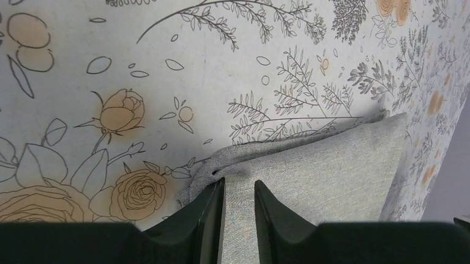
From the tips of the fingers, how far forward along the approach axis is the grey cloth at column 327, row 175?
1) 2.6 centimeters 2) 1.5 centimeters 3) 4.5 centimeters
3) 4.5 centimeters
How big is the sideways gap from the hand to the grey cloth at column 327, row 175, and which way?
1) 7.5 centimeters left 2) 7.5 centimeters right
2) 7.5 centimeters right
